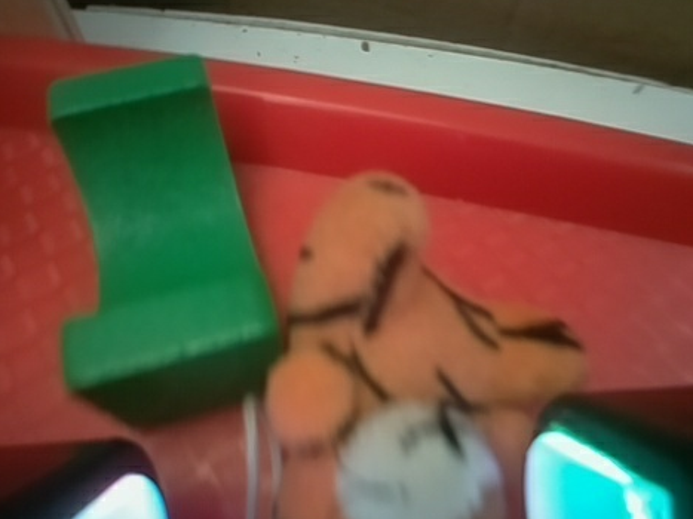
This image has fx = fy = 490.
(1) depth check: the spot at pixel x=598, y=146 beyond the small striped orange stuffed tiger at pixel x=402, y=421? Reply YES or NO.
Solution: YES
(2) how far away is the spot at pixel x=134, y=254 from the small striped orange stuffed tiger at pixel x=402, y=421
Solution: 5.6 cm
(3) Is the distance from the camera to the spot at pixel x=264, y=321 smaller than the distance from the camera to the spot at pixel x=514, y=95? Reply YES or NO.
Solution: YES
(4) i need the depth for the spot at pixel x=34, y=21
Solution: 11.9 cm
(5) What's the as-the-crow-flies distance from the spot at pixel x=598, y=146 to the spot at pixel x=20, y=189?
Solution: 13.5 cm
(6) Where along the depth axis is the spot at pixel x=327, y=331, counting from the camera?
Solution: 6.8 cm
